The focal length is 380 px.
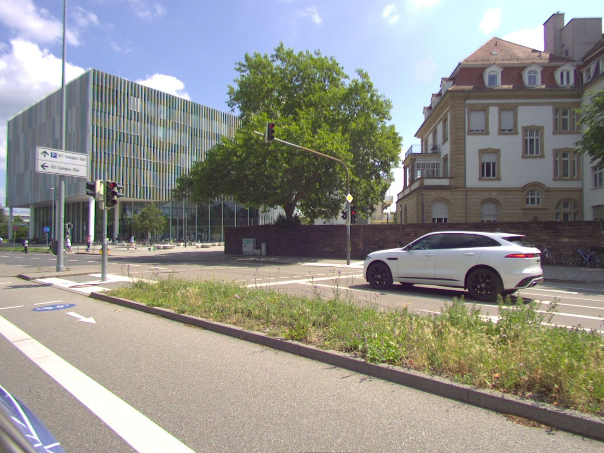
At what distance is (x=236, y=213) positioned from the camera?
2818 inches

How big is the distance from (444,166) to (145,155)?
5297 centimetres

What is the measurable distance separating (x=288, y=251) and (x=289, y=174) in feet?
19.4

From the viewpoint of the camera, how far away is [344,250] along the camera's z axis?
85.6 ft

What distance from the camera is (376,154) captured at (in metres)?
26.3

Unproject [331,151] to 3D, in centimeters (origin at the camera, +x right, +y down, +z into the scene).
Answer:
(170, -415, 2141)

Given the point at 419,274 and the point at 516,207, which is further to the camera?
the point at 516,207

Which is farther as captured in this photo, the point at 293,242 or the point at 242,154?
the point at 293,242

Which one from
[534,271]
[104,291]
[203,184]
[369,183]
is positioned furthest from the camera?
[369,183]

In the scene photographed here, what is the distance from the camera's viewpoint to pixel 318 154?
2009cm

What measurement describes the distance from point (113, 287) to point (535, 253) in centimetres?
1092

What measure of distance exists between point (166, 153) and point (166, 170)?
3.04 meters

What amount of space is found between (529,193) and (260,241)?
25.8 m

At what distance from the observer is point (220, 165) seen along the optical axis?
26270 millimetres

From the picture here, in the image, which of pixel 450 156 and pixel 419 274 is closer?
pixel 419 274

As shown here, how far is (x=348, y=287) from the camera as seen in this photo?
35.8ft

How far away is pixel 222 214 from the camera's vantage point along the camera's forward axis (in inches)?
2832

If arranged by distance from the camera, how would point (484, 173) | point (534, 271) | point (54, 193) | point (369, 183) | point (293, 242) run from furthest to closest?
point (54, 193) > point (484, 173) > point (369, 183) > point (293, 242) > point (534, 271)

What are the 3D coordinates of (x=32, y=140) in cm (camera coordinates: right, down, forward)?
(-5510, -1705, 7987)

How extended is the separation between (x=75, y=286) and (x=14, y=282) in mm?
3314

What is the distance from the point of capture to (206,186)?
26.0m

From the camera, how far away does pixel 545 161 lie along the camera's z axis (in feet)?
114

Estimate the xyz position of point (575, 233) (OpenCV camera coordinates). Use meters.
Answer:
(13.84, 0.33, 18.42)
